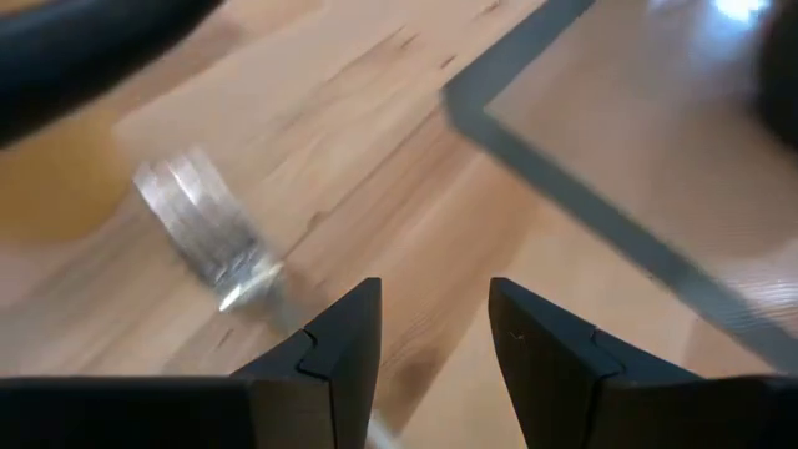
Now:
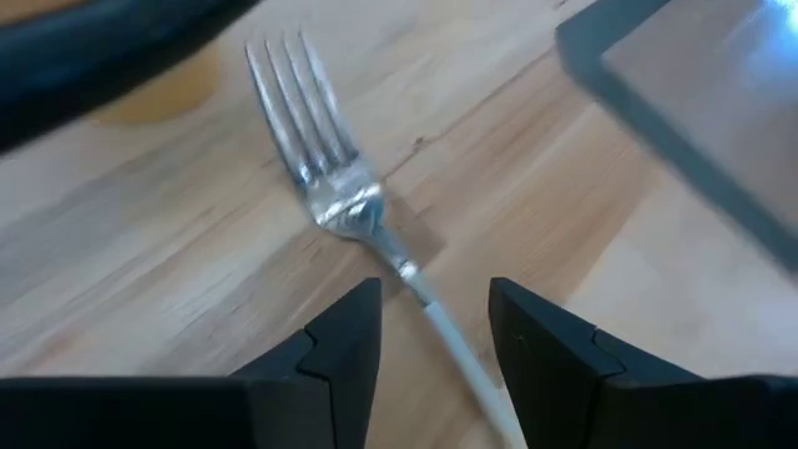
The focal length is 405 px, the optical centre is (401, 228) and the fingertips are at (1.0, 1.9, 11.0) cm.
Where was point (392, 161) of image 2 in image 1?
[290, 241]
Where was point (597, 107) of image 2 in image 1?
[484, 157]
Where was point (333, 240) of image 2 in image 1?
[238, 323]
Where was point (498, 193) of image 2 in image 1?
[390, 254]
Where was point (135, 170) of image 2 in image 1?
[49, 287]
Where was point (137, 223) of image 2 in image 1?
[56, 335]
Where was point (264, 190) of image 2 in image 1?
[172, 287]
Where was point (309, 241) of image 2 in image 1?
[216, 327]
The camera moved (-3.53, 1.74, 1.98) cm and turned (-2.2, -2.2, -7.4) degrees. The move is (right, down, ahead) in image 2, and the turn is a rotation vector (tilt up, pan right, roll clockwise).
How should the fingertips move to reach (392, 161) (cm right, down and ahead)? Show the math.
Same point in image 1: (290, 241)
Lens distortion: small
Corrected for the turn = (290, 241) rotated by (2.2, 2.2, 7.4) degrees = (307, 212)
Shift in x = 307 − 392 = -85 px
Pixels from centre = 307 − 401 = -94 px
Depth = (focal length × move right − pixels from centre × move ahead) ÷ shift = (405 × (-3.53) − (-94) × 1.98) ÷ (-85) = (-1429.65 − (-186.12)) ÷ (-85) = -1243.53 ÷ (-85) = 14.6 cm
Right of the camera = (x − centre x) × depth ÷ focal length = (392 − 401) × 14.6 ÷ 405 = -0.3 cm
Down from the camera = (y − centre y) × depth ÷ focal length = (161 − 228) × 14.6 ÷ 405 = -2.4 cm
Offset = (right, down, depth) − fingertips = (-0.3, -2.4, 14.6) − (1.0, 1.9, 11.0) = (-1.3, -4.3, 3.6) cm
Between the fingers? no
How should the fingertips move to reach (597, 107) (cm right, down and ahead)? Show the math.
Same point in image 1: (484, 157)
Lens distortion: small
Corrected for the turn = (484, 157) rotated by (2.2, 2.2, 7.4) degrees = (511, 153)
Shift in x = 511 − 597 = -86 px
Pixels from centre = 511 − 401 = 110 px
Depth = (focal length × move right − pixels from centre × move ahead) ÷ shift = (405 × (-3.53) − 110 × 1.98) ÷ (-86) = (-1429.65 − 217.8) ÷ (-86) = -1647.45 ÷ (-86) = 19.2 cm
Right of the camera = (x − centre x) × depth ÷ focal length = (597 − 401) × 19.2 ÷ 405 = 9.3 cm
Down from the camera = (y − centre y) × depth ÷ focal length = (107 − 228) × 19.2 ÷ 405 = -5.7 cm
Offset = (right, down, depth) − fingertips = (9.3, -5.7, 19.2) − (1.0, 1.9, 11.0) = (8.3, -7.6, 8.2) cm
Between the fingers? no
